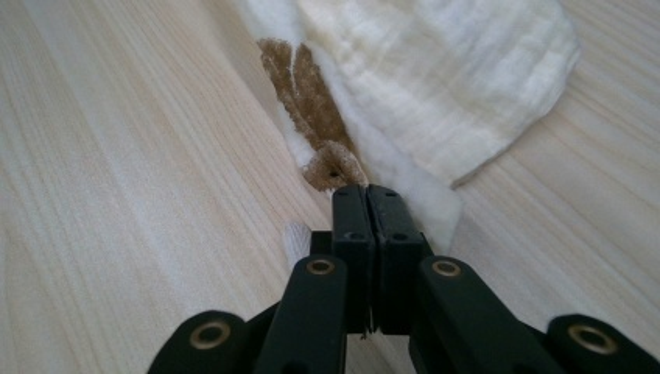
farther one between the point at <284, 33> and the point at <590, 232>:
The point at <284, 33>.
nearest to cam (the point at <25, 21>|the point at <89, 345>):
The point at <89, 345>.
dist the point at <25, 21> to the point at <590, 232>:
0.26 m.
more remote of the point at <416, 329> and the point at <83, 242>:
The point at <83, 242>.
